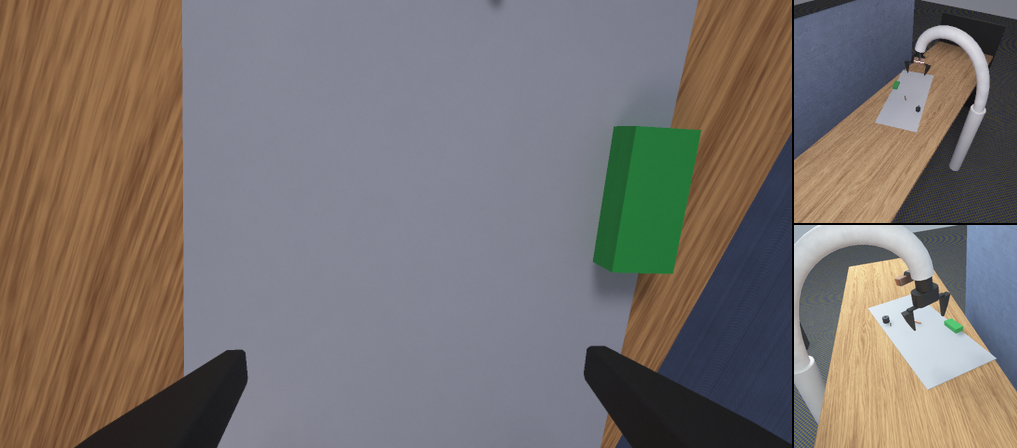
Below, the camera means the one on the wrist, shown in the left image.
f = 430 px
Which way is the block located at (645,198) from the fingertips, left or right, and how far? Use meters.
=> Right 0.12 meters
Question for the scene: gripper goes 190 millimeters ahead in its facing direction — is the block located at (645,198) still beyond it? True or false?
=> False
